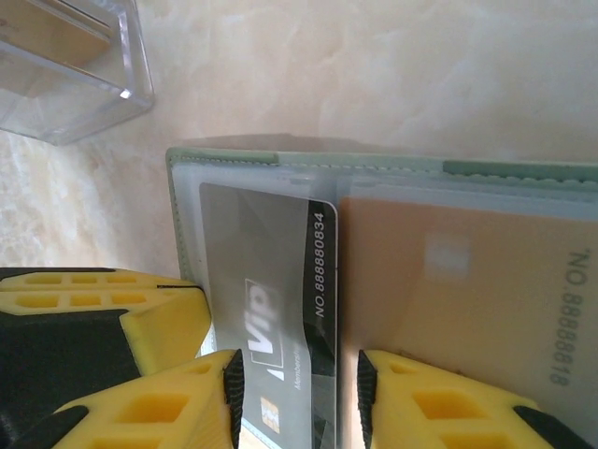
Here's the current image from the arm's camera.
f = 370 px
Say how far the spot at pixel (511, 251) is from the spot at pixel (65, 259). In centimeters, please.
Answer: 26.1 centimetres
Say how far the spot at pixel (577, 130) is from the spot at pixel (288, 270). In centimeters, please.
Answer: 6.9 centimetres
Say how far the spot at pixel (539, 15) is from the spot at pixel (355, 127). In centimeters, please.
Answer: 4.0 centimetres
Need depth of the spot at pixel (305, 408) from the camera. In centimeters, please.
Answer: Somewhere near 10.8 centimetres.
Of the spot at pixel (288, 270) and the spot at pixel (65, 259), which has the smaller depth?
Answer: Should be the spot at pixel (288, 270).
Depth of the spot at pixel (539, 15) from the viewer? In centimeters, please.
Answer: Close to 6.2 centimetres.
Find the difference in distance from the camera, the spot at pixel (355, 127) versus the spot at pixel (511, 251). In centimeters, please.
Answer: Roughly 2.3 centimetres.
Depth of the spot at pixel (577, 130) from the viewer? In centimeters, please.
Answer: That's 6.3 centimetres.
